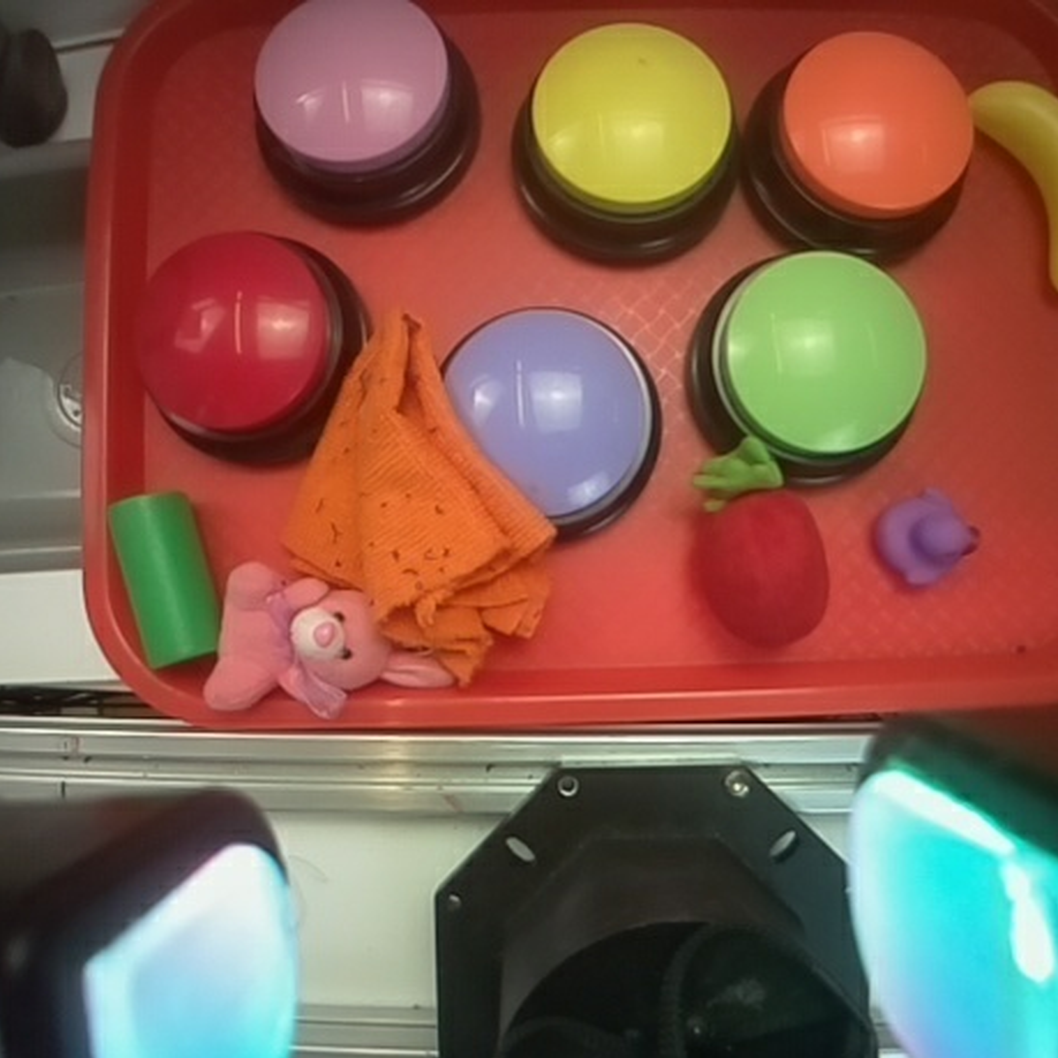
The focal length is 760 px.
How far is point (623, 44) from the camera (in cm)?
26.3
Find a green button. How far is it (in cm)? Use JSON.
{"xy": [817, 353], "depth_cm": 25.8}
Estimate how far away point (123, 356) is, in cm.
28.3
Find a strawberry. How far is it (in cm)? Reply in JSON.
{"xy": [764, 561], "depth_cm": 25.1}
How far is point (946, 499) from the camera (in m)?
0.281
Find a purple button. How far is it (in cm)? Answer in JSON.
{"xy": [353, 81], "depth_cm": 26.2}
